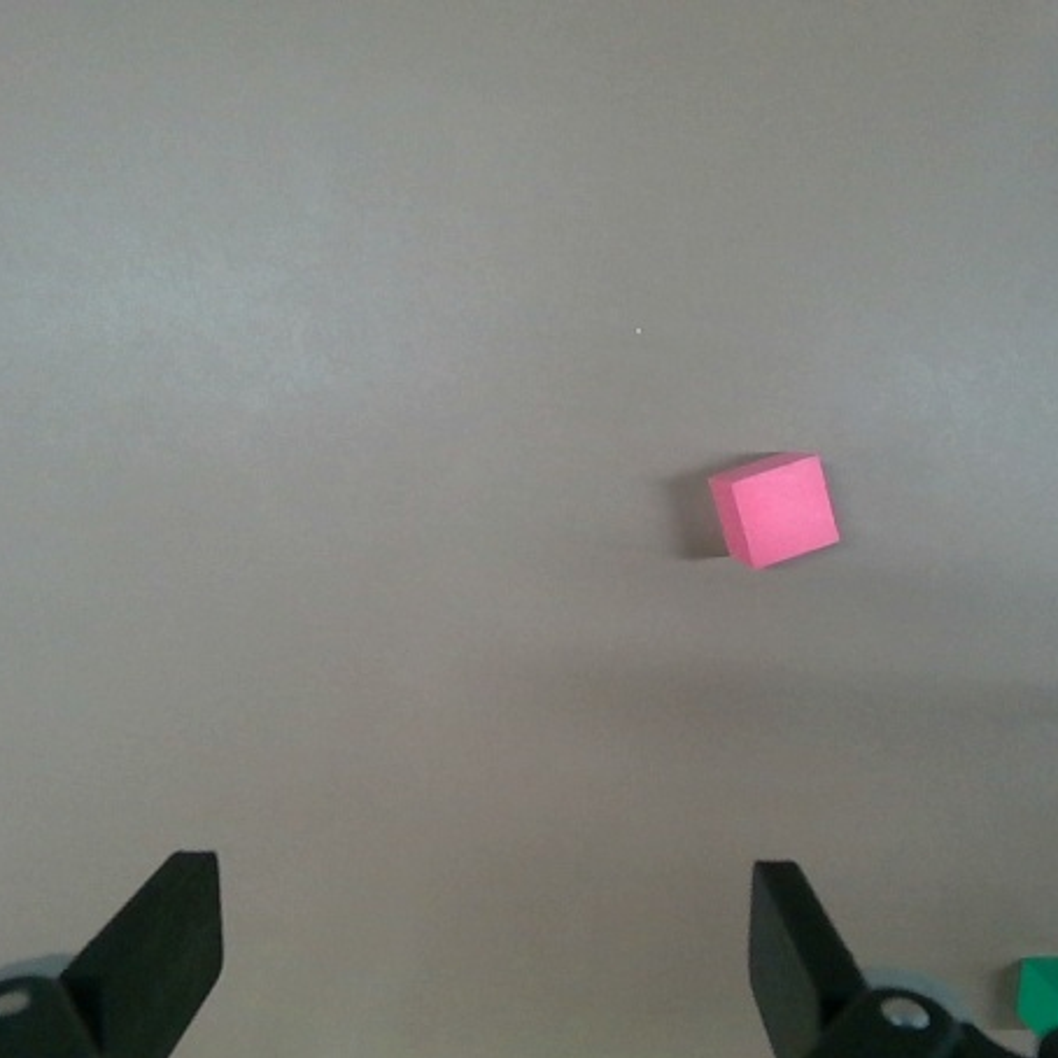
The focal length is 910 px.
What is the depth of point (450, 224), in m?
0.597
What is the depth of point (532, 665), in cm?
65.0
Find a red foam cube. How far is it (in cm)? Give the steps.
Pixel: (777, 513)
Opposite edges: (761, 461), (789, 557)
Size in pixels = √((789 - 761)² + (557 - 461)²) = 100 px
Real size ≈ 6.5 cm
Distance = focal length × real size / size in pixels = 910 × 6.5 / 100 = 59.1 cm
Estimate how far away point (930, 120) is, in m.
0.602
